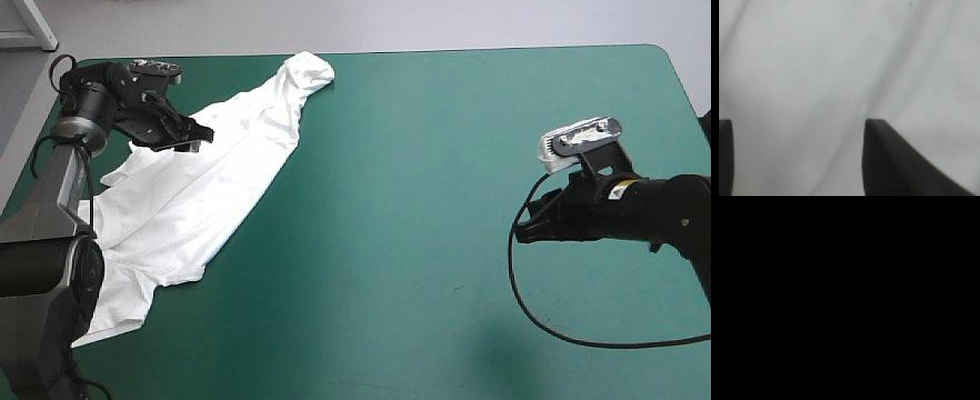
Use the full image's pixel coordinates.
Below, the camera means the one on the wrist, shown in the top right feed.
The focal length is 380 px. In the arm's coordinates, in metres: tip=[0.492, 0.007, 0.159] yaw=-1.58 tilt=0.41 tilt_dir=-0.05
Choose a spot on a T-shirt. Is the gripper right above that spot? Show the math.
T-shirt: at (808, 33)
Spot straight below the gripper: (799, 124)
Gap right in the picture ≈ 0.005 m
Gap up in the picture ≈ 0.038 m
Picture right, in the arm's axes = (cos(yaw), sin(yaw)) = (cos(-1.58), sin(-1.58)) = (-0.009, -1.000)
Picture up, in the arm's axes = (-sin(yaw), cos(yaw)) = (1.000, -0.009)
Move = gap right × picture right + gap up × picture up = 0.005 × (-0.009, -1.000) + 0.038 × (1.000, -0.009) = (0.038, -0.005) m
Target = tip + move = (0.492, 0.007) + (0.038, -0.005) = (0.530, 0.002) m
Distance to move = √(0.038² + (-0.005)²) = 0.038 m
Lined up (within 0.02 m)? 0.038 ≥ 0.02, so no
